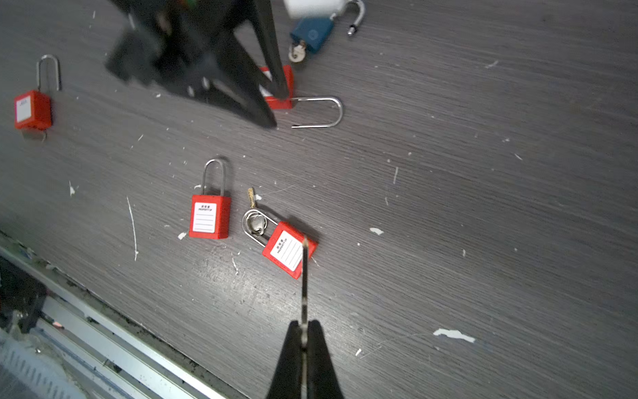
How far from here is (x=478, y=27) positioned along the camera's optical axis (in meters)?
0.243

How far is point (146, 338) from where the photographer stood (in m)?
0.271

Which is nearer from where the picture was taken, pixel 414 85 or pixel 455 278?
pixel 455 278

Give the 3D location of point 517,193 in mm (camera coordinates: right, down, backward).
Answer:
(183, -6, -226)

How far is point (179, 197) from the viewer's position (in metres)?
0.276

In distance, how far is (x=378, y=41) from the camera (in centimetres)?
25.6

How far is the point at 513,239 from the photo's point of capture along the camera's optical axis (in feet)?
0.732

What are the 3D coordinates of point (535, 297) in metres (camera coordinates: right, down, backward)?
(0.192, 0.082, -0.217)

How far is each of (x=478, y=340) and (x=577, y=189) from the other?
0.153 m

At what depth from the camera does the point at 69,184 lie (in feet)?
0.995

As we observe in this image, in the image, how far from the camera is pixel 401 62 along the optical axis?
9.88 inches

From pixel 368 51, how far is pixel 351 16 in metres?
0.046

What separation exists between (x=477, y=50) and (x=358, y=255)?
0.748ft

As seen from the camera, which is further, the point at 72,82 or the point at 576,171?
the point at 72,82

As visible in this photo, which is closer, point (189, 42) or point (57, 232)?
point (189, 42)

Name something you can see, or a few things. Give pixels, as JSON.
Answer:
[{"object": "key", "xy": [304, 278]}]

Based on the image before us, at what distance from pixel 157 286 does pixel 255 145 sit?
8.01 inches

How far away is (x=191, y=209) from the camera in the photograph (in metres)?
0.272
